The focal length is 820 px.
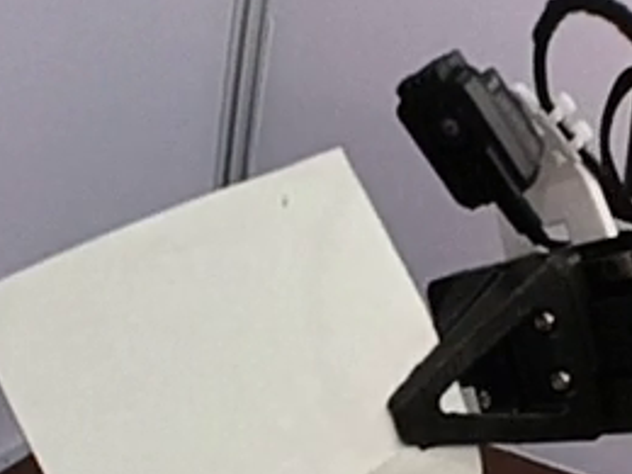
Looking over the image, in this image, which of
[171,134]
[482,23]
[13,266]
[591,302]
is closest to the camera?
[591,302]

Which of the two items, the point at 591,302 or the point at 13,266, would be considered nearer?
the point at 591,302

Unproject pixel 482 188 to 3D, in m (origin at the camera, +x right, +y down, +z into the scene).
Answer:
(0.059, -0.018, 0.287)

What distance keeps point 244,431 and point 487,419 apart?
81 mm

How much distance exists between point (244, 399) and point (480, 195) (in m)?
0.120

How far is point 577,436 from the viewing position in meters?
0.262

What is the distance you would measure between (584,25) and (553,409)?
1.962 ft

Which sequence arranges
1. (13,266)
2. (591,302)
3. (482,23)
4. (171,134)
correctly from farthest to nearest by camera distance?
(171,134)
(482,23)
(13,266)
(591,302)

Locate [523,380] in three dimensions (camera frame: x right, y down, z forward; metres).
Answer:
(0.072, 0.049, 0.274)

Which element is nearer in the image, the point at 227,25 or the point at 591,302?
the point at 591,302

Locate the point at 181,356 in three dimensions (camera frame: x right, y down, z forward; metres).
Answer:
(-0.036, 0.031, 0.214)

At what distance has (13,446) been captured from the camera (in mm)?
734

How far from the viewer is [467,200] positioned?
0.964 ft

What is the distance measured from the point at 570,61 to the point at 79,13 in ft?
1.542

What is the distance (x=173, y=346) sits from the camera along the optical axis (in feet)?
0.702

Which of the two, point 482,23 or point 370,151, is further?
point 370,151

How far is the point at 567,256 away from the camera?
269mm

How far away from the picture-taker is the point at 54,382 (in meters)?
0.196

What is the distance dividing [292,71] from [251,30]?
2.70 inches

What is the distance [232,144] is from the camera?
0.963 meters

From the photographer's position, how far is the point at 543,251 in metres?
0.293

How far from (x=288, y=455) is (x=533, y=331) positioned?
9.7 cm

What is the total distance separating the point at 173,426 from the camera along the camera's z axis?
209 mm
